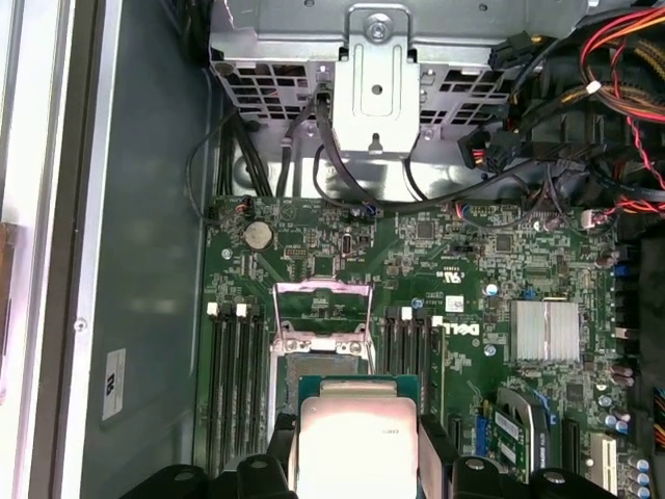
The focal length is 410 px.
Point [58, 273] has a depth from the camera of 15.5 centimeters.
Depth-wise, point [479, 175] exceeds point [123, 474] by 11.8 centimeters.
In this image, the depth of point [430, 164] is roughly 32.2 centimeters.
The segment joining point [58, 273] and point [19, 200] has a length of 24.1 centimeters.
